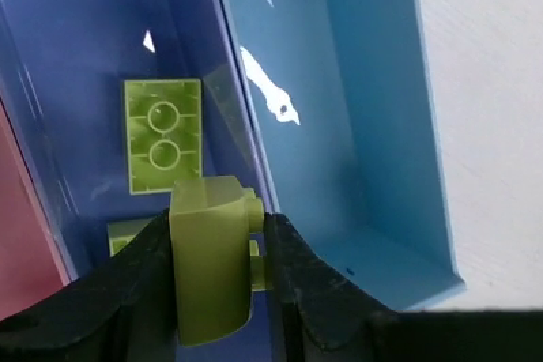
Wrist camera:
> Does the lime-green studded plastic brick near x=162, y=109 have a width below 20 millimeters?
no
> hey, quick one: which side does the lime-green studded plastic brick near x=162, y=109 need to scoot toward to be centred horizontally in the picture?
right
